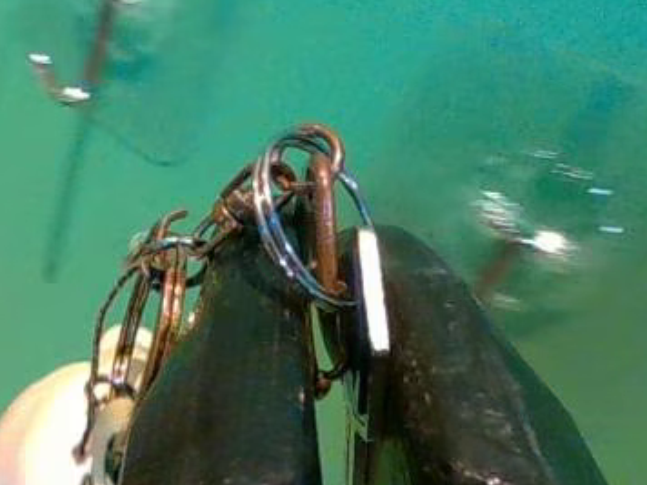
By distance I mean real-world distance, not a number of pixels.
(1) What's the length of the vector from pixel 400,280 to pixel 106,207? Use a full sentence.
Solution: The distance separating pixel 400,280 and pixel 106,207 is roughly 10.4 centimeters.
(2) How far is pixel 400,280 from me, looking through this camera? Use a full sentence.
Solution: Looking through the camera, pixel 400,280 is about 8.1 centimeters away.
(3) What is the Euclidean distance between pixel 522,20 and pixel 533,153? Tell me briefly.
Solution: Straight-line distance, pixel 522,20 to pixel 533,153: 2.1 centimeters.
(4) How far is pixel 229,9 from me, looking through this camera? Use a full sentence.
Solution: Pixel 229,9 has a depth from the camera of 13.8 centimeters.
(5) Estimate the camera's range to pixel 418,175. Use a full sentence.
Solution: Pixel 418,175 appears at a camera distance of 13.0 centimeters.
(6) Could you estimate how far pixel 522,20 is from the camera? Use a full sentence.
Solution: Seen from the camera, pixel 522,20 lies at a depth of 11.6 centimeters.
